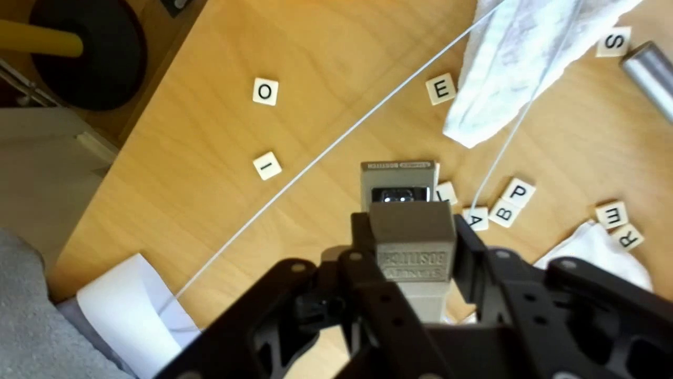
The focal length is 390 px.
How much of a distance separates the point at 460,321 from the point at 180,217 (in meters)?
0.27

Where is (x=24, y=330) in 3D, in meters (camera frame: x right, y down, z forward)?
(-0.270, 0.119, 0.332)

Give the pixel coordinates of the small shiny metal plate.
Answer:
(398, 195)

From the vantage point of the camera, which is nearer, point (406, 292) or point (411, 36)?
point (406, 292)

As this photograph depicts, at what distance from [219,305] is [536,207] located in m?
0.30

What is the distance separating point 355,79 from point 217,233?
186mm

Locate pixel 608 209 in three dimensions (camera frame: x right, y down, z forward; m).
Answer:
(0.204, 0.013, 0.293)

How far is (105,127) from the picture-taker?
1.17 meters

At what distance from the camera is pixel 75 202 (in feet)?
3.03

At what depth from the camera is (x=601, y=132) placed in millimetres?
283

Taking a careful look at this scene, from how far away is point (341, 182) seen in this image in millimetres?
325

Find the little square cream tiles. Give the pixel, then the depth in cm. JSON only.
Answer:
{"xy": [265, 91], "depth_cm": 31.4}

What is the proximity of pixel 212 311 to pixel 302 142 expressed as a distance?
19.4 centimetres

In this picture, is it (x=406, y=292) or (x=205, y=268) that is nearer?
(x=406, y=292)

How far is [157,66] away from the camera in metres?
1.09

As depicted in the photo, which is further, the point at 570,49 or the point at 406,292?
the point at 570,49

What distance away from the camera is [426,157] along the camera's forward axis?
12.14 inches

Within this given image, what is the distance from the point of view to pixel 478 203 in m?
0.31

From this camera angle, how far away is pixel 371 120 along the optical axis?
308 mm
